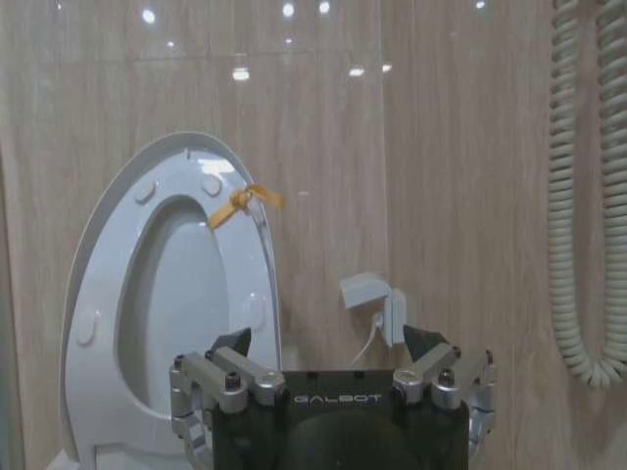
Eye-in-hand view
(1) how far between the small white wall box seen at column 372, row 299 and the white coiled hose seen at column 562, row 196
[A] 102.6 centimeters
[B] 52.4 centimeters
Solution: [B] 52.4 centimeters
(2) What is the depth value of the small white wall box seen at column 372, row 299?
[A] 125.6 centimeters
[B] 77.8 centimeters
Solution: [B] 77.8 centimeters
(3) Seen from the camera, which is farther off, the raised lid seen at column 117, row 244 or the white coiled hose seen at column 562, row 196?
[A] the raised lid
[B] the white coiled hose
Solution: [A] the raised lid
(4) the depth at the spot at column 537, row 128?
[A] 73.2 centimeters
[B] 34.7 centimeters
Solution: [B] 34.7 centimeters
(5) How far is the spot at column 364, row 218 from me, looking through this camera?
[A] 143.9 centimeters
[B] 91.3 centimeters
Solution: [B] 91.3 centimeters
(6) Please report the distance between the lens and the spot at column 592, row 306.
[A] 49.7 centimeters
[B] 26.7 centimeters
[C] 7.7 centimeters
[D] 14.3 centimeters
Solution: [B] 26.7 centimeters
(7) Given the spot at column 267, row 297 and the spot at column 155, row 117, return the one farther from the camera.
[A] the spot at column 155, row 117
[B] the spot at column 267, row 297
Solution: [A] the spot at column 155, row 117
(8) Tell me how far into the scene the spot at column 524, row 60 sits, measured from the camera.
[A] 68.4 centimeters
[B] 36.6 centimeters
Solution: [B] 36.6 centimeters
